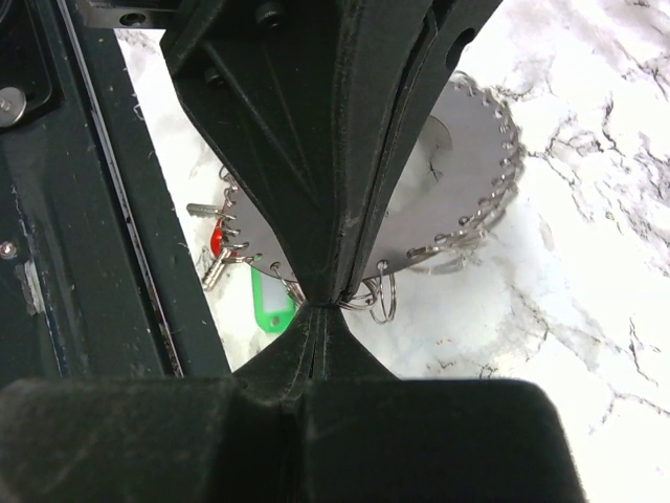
How far into the scene is the spot at pixel (139, 66), counting from the camera in m?
roughly 0.275 m
Which object lies further away from the lens, the spot at pixel (377, 176) or the spot at pixel (550, 156)?
the spot at pixel (550, 156)
camera to the spot at pixel (222, 373) distance pls
[m]
roughly 0.227 m
Please compute the straight-line distance between the spot at pixel (436, 36) and the spot at pixel (477, 212). [m]
roughly 0.086 m
From the camera's point of view, which is nearer: the spot at pixel (436, 36) or the spot at pixel (477, 212)?
the spot at pixel (436, 36)
I'd like the distance from the camera to the spot at pixel (271, 28). [m]
roughly 0.095 m
